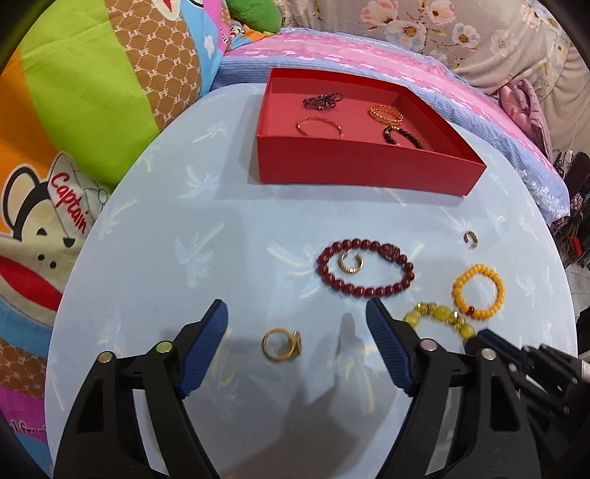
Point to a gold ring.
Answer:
(281, 345)

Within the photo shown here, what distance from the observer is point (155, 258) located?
149mm

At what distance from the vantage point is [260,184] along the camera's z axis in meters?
0.196

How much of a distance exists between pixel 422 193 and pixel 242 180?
0.181 meters

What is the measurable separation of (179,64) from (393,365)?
0.420m

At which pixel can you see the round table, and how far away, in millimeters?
(166, 240), 159 millimeters

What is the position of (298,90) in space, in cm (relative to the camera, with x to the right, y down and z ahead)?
(0.5, -24.8, 32.0)

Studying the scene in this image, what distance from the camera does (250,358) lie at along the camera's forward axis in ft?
0.394

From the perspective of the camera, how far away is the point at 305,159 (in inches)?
6.82

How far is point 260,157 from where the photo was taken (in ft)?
0.554

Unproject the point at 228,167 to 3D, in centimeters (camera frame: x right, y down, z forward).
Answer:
(-6.5, -7.0, 20.8)

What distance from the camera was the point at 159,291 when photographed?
0.136 metres

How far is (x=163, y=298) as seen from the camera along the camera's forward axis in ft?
0.439

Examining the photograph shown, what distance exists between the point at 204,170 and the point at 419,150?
0.200 m

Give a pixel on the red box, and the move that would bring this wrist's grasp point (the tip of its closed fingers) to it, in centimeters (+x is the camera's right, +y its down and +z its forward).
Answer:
[350,162], offset (4.7, -9.9, 4.6)

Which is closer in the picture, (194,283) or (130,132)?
(194,283)

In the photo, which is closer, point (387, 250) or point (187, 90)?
point (387, 250)

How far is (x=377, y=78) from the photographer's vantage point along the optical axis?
363mm

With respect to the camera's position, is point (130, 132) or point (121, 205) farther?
point (130, 132)

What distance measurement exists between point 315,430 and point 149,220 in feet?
0.660
